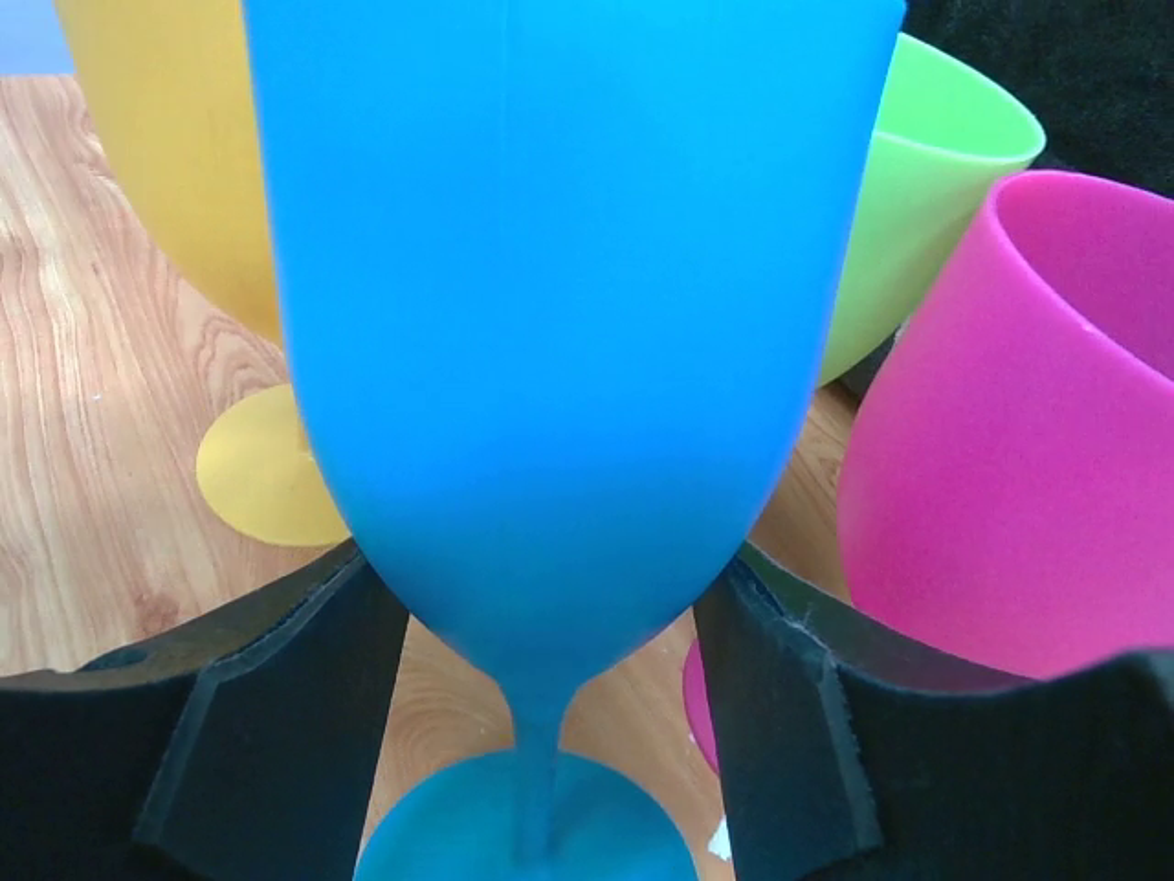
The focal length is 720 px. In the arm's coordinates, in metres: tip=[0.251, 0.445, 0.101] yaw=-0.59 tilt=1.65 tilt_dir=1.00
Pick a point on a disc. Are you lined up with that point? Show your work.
Disc: at (259, 478)
Going straight down, the gripper lands at: (490, 707)
Error right in the picture ≈ -0.086 m
Error up in the picture ≈ 0.070 m
Picture right, in the arm's axes = (cos(yaw), sin(yaw)) = (cos(-0.59), sin(-0.59)) = (0.831, -0.556)
Picture up, in the arm's axes = (-sin(yaw), cos(yaw)) = (0.556, 0.831)
Move = error right × picture right + error up × picture up = -0.086 × (0.831, -0.556) + 0.070 × (0.556, 0.831) = (-0.033, 0.106) m
New position = tip + move = (0.251, 0.445) + (-0.033, 0.106) = (0.218, 0.551) m
Distance to move = √((-0.033)² + 0.106²) = 0.111 m
Lined up (within 0.02 m)? 0.111 ≥ 0.02, so no
